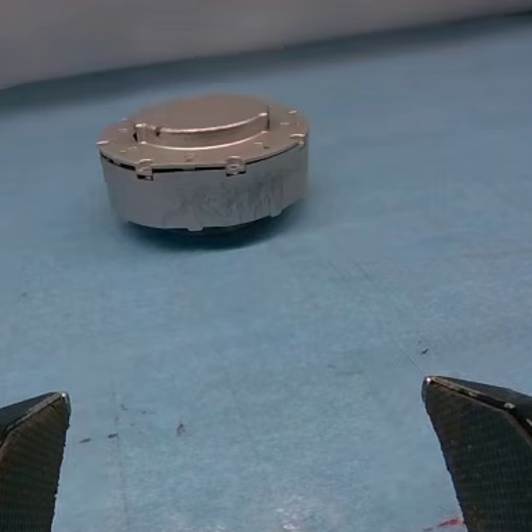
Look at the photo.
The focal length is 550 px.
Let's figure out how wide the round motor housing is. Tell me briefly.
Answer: Close to 99 millimetres.
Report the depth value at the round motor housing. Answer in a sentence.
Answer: It's 243 millimetres away.
